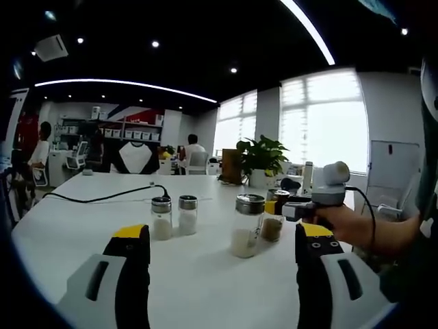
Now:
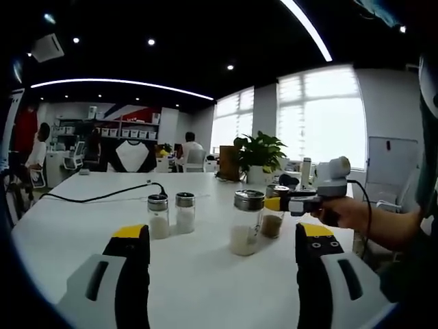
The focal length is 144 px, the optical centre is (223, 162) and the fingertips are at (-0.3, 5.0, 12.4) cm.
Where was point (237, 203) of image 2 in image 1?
[238, 207]
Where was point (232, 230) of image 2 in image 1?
[233, 233]
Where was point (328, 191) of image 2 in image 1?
[322, 198]
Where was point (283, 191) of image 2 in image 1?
[283, 196]
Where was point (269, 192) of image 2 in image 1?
[270, 197]
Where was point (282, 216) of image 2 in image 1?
[281, 220]
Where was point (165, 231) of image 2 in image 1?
[167, 233]
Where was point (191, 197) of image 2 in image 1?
[194, 200]
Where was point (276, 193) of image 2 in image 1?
[276, 197]
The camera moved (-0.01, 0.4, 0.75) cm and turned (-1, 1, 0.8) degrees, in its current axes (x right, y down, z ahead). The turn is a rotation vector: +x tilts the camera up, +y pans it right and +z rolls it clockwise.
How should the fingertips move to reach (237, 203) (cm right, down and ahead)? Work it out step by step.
Match in image 1: (238, 207)
Lens distortion: small
Corrected for the turn = (238, 207) rotated by (1, -1, -0.8) degrees = (236, 204)
Parallax in x = 236 - 237 = -1 px, too small to triangulate
Depth by eye: about 23.3 cm
Right of the camera: about 2.2 cm
Down from the camera: about 6.8 cm
Offset = (right, down, depth) - fingertips = (2.2, 6.8, 23.3) - (-0.3, 5.0, 12.4) = (2.5, 1.8, 10.9) cm
Would closing now pinch that exact spot? no
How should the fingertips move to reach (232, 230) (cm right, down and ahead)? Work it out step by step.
Match in image 1: (233, 233)
Lens distortion: small
Corrected for the turn = (233, 233) rotated by (1, -1, -0.8) degrees = (231, 230)
Parallax in x = 231 - 232 = -1 px, too small to triangulate
Depth by eye: about 24.3 cm
Right of the camera: about 1.5 cm
Down from the camera: about 12.4 cm
Offset = (right, down, depth) - fingertips = (1.5, 12.4, 24.3) - (-0.3, 5.0, 12.4) = (1.8, 7.4, 11.9) cm
Would closing now pinch that exact spot? no
